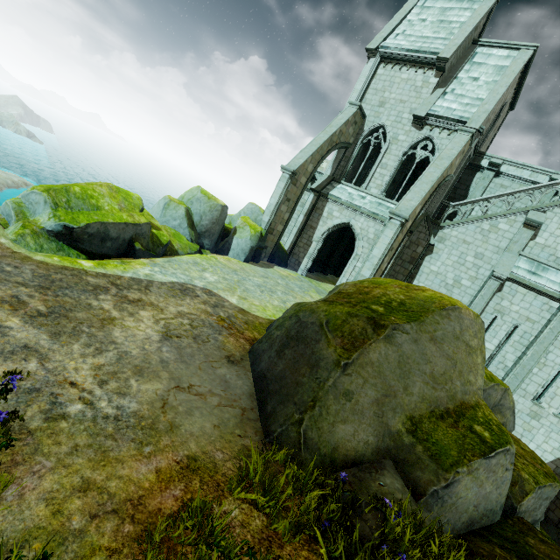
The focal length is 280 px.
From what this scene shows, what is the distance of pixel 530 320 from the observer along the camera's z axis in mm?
14289

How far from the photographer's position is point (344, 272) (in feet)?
61.8

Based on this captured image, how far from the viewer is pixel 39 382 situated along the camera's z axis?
362 centimetres

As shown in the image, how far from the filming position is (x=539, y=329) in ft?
46.3

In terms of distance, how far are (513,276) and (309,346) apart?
48.2 feet

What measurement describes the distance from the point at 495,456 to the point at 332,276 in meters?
23.9

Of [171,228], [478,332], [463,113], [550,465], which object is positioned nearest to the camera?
[478,332]

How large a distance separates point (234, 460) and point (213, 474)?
1.35 ft

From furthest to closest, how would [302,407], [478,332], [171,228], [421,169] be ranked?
[421,169] > [171,228] > [478,332] > [302,407]

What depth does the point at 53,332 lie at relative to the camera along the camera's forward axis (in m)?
4.51

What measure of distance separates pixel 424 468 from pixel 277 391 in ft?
8.82

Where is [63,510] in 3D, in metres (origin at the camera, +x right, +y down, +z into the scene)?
(-1.94, 2.07, 2.51)

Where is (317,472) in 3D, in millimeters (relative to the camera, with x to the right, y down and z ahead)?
(507, 2628, 3814)

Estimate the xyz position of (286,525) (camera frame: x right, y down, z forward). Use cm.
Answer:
(7, 269, 307)

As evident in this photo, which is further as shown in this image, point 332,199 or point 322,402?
point 332,199

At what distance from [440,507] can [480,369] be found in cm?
330

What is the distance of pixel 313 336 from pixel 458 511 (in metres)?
3.72

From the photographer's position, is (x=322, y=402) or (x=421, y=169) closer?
(x=322, y=402)

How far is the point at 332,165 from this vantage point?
2014 centimetres

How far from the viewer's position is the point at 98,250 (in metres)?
8.38

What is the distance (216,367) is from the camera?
570 cm

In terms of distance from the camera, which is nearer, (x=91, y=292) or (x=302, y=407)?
(x=302, y=407)

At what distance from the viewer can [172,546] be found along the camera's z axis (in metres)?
2.59
